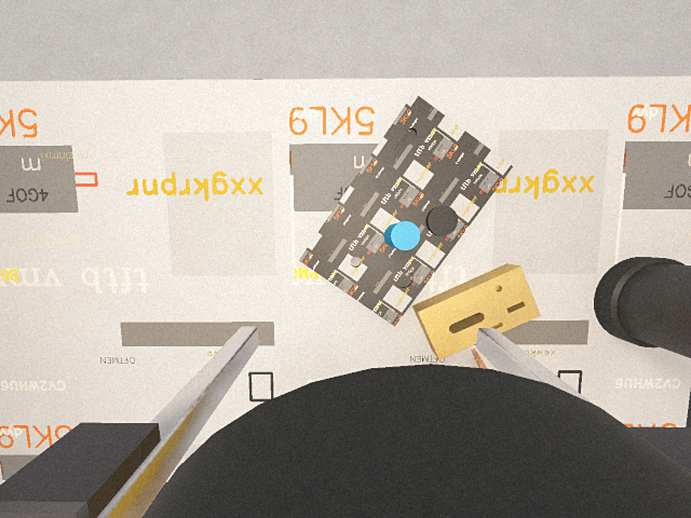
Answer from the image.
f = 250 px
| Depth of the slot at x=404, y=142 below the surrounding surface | 0.004 m |
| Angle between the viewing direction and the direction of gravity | 5 deg |
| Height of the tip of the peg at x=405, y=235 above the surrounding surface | 0.040 m |
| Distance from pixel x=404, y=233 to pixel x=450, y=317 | 0.101 m |
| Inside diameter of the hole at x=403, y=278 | 0.020 m |
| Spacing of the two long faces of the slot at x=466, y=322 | 0.010 m |
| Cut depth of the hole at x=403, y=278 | 0.003 m |
